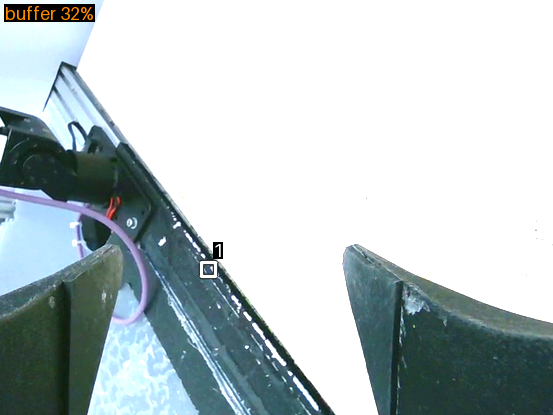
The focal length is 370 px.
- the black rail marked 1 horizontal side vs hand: left
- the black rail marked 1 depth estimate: 37.0 cm
